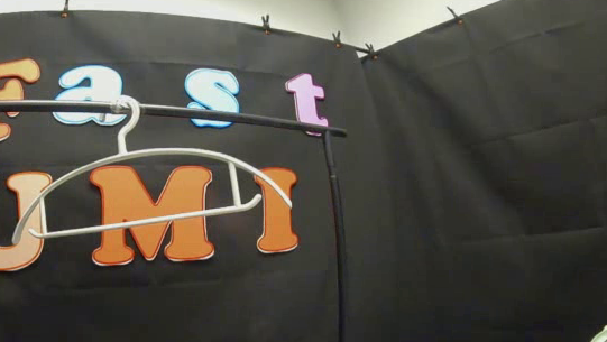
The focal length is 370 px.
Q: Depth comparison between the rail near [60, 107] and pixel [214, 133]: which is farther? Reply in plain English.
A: Comparing pixel [214, 133] and the rail near [60, 107], the more distant object is pixel [214, 133].
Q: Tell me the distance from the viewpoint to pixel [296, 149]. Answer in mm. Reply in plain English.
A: Relative to the camera, pixel [296, 149] sits at a depth of 1412 millimetres.
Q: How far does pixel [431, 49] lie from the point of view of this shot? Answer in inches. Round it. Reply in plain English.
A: Pixel [431, 49] lies at roughly 61 inches from the camera.
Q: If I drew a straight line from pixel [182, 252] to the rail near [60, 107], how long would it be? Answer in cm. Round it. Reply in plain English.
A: The distance of pixel [182, 252] from the rail near [60, 107] is about 76 centimetres.
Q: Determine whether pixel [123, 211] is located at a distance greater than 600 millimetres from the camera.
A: yes
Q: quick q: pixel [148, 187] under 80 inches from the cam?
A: yes
